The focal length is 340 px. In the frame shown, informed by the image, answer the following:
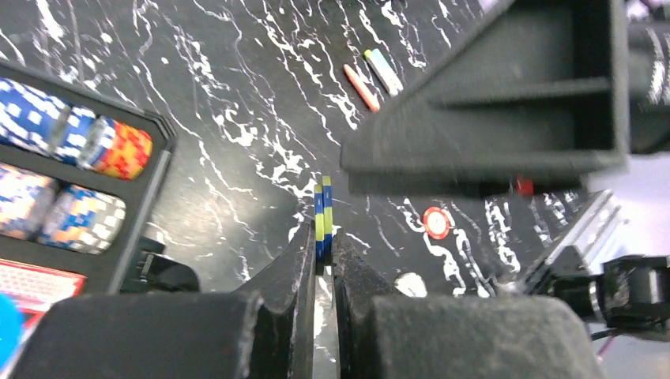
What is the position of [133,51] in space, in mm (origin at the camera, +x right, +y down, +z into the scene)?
(-178, -129, 308)

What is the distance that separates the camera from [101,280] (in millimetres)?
209

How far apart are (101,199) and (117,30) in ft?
0.604

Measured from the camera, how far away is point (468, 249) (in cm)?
43.4

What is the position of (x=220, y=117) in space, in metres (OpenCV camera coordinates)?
(-0.104, -0.073, 0.330)

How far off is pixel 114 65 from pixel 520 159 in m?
0.330

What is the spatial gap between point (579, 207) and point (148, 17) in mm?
689

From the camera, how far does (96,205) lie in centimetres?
21.0

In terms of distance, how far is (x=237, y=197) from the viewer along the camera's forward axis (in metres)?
0.316

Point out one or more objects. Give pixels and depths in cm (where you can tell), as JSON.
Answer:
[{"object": "pens", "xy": [363, 89], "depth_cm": 41.4}, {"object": "blue-and-yellow chip", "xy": [320, 210]}]

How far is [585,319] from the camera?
16.95 inches

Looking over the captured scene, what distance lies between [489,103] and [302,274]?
81mm

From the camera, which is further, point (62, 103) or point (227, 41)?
point (227, 41)

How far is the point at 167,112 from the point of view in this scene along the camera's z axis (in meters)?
0.307

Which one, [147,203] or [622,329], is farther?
[622,329]

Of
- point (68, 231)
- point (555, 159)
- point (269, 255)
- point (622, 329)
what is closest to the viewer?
point (555, 159)

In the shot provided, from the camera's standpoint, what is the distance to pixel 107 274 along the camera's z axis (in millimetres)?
212

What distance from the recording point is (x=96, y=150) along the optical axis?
21.9cm
